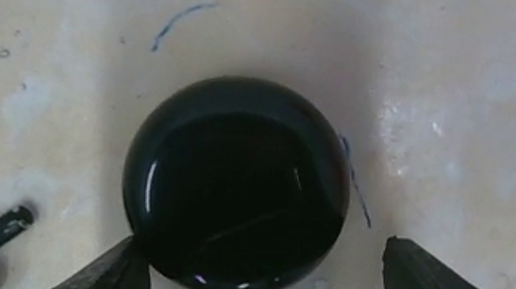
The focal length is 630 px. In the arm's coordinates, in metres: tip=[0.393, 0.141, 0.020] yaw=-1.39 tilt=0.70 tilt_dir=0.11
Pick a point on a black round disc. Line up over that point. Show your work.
Black round disc: pixel (235, 170)
Going straight down, the gripper lands at: (271, 248)
Error right in the picture ≈ -0.008 m
Error up in the picture ≈ 0.022 m
Picture right, in the arm's axes = (cos(yaw), sin(yaw)) = (cos(-1.39), sin(-1.39)) = (0.180, -0.984)
Picture up, in the arm's axes = (-sin(yaw), cos(yaw)) = (0.984, 0.180)
Move = error right × picture right + error up × picture up = -0.008 × (0.180, -0.984) + 0.022 × (0.984, 0.180) = (0.020, 0.012) m
New position = tip + move = (0.393, 0.141) + (0.020, 0.012) = (0.413, 0.153) m
Length of the move = √(0.020² + 0.012²) = 0.023 m
Lined up before moving (within 0.02 m)? 0.023 ≥ 0.02, so no
